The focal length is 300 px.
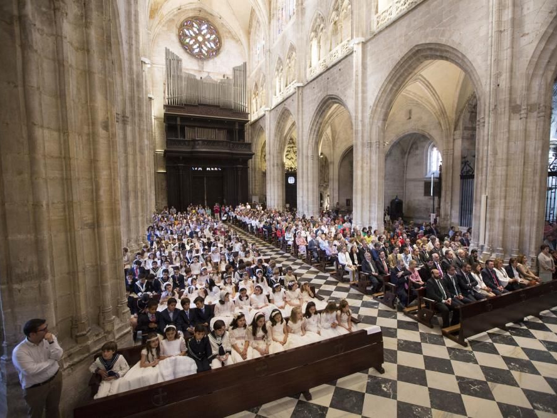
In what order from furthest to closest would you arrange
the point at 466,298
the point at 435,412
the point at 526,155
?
the point at 526,155, the point at 466,298, the point at 435,412

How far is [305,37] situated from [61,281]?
1789 centimetres

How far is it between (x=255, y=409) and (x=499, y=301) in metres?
4.71

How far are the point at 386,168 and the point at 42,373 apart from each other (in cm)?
2210

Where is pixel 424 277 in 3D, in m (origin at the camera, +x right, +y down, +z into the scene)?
(3.51, 1.65, 6.97)

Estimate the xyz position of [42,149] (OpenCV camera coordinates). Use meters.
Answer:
(-2.59, -0.65, 3.38)

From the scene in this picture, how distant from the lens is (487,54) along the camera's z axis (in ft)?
25.3

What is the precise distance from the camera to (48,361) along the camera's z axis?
297 cm

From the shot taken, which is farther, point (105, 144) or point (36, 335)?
point (105, 144)

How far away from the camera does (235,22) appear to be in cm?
2684

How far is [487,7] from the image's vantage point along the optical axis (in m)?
7.68

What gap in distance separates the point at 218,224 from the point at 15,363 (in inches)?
504

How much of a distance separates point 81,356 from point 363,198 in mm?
11310

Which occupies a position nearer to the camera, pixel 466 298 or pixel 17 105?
pixel 17 105

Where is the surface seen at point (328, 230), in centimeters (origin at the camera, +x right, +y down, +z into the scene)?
(212, 89, 1238)

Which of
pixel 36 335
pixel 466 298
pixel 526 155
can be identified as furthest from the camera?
pixel 526 155

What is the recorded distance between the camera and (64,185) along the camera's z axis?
12.0 ft

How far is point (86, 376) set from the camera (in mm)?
3773

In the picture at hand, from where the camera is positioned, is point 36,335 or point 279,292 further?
point 279,292

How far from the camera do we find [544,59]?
679 cm

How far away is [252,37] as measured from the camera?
26.8 m

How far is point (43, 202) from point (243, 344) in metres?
3.08

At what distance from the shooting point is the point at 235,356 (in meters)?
4.17
